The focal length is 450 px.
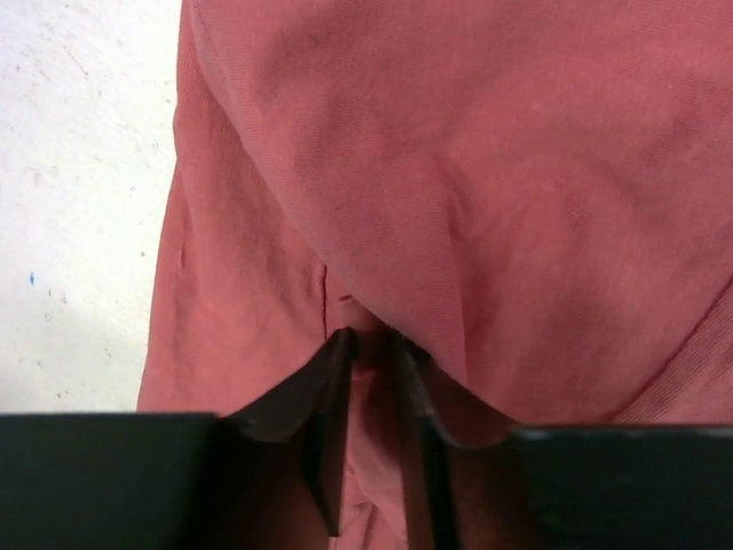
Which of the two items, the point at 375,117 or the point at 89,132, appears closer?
the point at 375,117

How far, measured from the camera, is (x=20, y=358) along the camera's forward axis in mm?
223

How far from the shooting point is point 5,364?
22.8 centimetres

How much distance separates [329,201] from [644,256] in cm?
8.7

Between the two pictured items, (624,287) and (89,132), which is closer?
(624,287)

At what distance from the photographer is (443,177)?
0.129 m

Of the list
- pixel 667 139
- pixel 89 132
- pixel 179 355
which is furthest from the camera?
pixel 179 355

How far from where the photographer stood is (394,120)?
0.124m

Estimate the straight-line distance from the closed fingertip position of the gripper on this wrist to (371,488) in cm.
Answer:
5.5

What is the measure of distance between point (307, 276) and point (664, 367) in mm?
114

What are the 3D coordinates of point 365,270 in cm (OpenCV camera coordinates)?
(-0.3, -0.3, 12.7)

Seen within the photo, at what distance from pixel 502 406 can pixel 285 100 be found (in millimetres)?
117

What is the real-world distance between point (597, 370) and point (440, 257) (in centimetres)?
6.2

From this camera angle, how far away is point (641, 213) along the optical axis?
119mm

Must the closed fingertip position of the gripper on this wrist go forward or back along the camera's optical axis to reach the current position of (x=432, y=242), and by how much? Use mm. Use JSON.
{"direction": "back", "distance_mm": 21}

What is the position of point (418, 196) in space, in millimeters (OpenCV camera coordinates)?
(12, -24, 127)

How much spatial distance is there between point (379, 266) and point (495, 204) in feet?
0.124

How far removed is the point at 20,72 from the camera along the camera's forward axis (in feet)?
0.545

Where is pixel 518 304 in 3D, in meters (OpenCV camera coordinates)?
(0.043, 0.007, 0.137)

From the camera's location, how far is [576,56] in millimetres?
111

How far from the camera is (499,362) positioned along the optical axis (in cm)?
14.7

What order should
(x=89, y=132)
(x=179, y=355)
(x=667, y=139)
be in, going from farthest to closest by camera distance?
(x=179, y=355)
(x=89, y=132)
(x=667, y=139)

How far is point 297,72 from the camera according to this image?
0.118 metres

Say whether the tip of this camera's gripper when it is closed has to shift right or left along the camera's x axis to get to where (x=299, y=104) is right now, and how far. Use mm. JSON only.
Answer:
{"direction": "left", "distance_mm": 19}

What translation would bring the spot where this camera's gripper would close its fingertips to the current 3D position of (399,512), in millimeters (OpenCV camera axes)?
(10, 64, 10)

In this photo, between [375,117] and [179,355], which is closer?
[375,117]

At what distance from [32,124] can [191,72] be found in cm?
8.5
